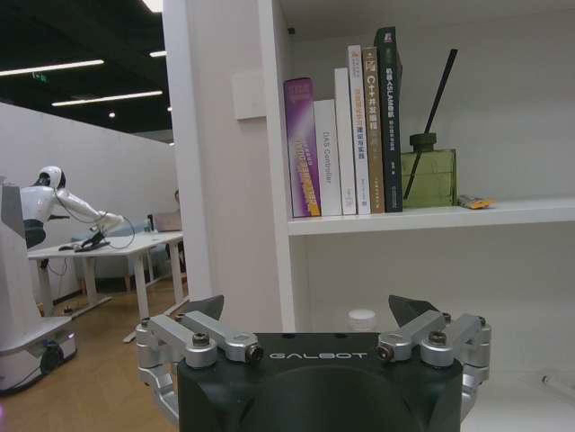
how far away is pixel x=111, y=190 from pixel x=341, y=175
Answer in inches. roughly 176.1 in
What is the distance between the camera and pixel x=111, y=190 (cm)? roughly 435.6 cm
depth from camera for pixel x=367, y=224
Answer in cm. roughly 46.6 cm
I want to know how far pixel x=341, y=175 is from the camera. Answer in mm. roughly 518 mm
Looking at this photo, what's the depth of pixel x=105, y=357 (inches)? roughly 95.7 in
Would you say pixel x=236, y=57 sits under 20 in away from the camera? no
